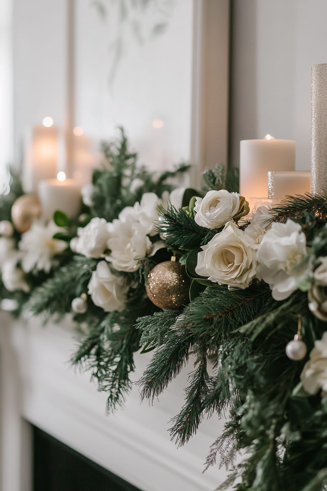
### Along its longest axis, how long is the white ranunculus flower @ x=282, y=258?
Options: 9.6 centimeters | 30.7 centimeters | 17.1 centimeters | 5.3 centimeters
9.6 centimeters

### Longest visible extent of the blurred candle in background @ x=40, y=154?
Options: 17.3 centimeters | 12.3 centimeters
17.3 centimeters

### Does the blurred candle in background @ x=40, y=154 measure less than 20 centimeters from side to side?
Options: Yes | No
Yes

